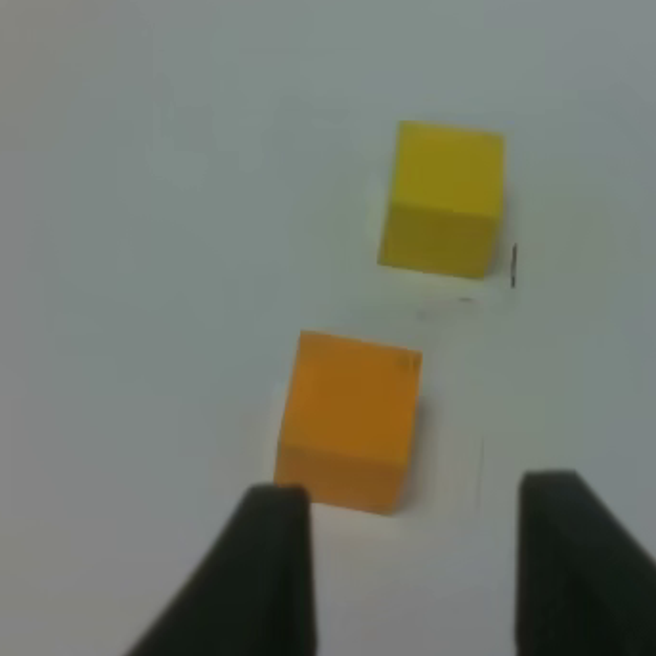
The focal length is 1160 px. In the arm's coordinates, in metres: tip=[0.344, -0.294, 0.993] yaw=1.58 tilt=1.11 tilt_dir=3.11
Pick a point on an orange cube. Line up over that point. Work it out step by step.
Orange cube: at (352, 421)
Where the gripper would land: below the image
Error right in the image: about 0.017 m
Error up in the image: about 0.134 m
Image right, in the arm's axes = (cos(yaw), sin(yaw)) = (cos(1.58), sin(1.58)) = (-0.009, 1.000)
Image up, in the arm's axes = (-sin(yaw), cos(yaw)) = (-1.000, -0.009)
Move = error right * image right + error up * image up = 0.017 * (-0.009, 1.000) + 0.134 * (-1.000, -0.009) = (-0.134, 0.016) m
New position = tip + move = (0.344, -0.294) + (-0.134, 0.016) = (0.210, -0.278) m
Distance to move = sqrt((-0.134)^2 + 0.016^2) = 0.135 m
Already lined up (within 0.02 m)? 0.135 >= 0.02, so no
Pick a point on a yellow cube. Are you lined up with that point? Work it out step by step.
Yellow cube: at (442, 197)
Where the gripper would land: below the image
Error right in the image: about 0.050 m
Error up in the image: about 0.224 m
Image right, in the arm's axes = (cos(yaw), sin(yaw)) = (cos(1.58), sin(1.58)) = (-0.009, 1.000)
Image up, in the arm's axes = (-sin(yaw), cos(yaw)) = (-1.000, -0.009)
Move = error right * image right + error up * image up = 0.050 * (-0.009, 1.000) + 0.224 * (-1.000, -0.009) = (-0.224, 0.048) m
New position = tip + move = (0.344, -0.294) + (-0.224, 0.048) = (0.120, -0.246) m
Distance to move = sqrt((-0.224)^2 + 0.048^2) = 0.229 m
Lined up (within 0.02 m)? 0.229 >= 0.02, so no
